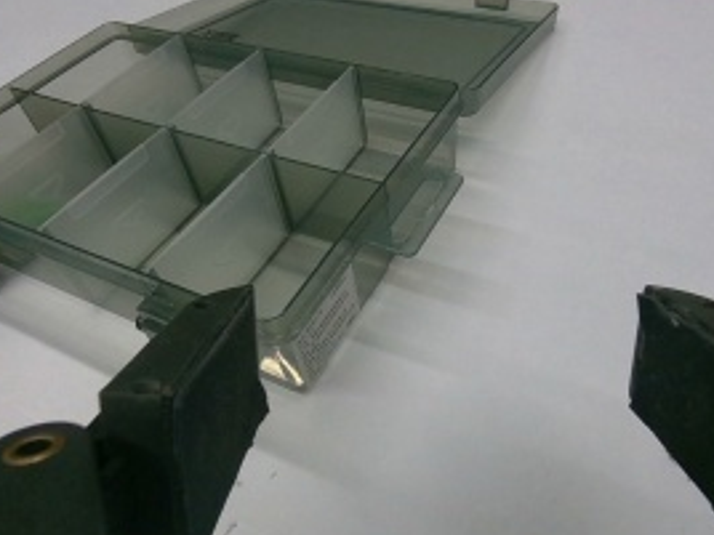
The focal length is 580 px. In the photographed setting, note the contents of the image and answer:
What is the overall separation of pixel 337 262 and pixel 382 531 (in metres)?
0.077

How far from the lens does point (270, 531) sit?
6.35 inches

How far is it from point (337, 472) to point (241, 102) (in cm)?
17.1

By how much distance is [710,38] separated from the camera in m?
0.301

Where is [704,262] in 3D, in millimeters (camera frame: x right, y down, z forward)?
(127, -2, 203)

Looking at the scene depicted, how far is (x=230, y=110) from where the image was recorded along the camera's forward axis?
261mm

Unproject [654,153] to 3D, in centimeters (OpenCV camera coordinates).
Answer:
(13.0, -5.0, 24.6)

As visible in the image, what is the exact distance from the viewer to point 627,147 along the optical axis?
9.86 inches

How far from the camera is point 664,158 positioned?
0.796 feet

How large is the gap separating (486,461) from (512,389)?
0.084 feet

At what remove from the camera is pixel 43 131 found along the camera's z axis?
0.243 metres

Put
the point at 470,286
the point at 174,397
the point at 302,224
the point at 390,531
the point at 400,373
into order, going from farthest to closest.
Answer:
the point at 302,224, the point at 470,286, the point at 400,373, the point at 390,531, the point at 174,397

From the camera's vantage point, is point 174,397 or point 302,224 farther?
point 302,224

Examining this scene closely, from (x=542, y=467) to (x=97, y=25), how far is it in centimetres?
40.4

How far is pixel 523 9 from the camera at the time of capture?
342mm

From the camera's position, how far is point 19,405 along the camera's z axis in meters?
0.202
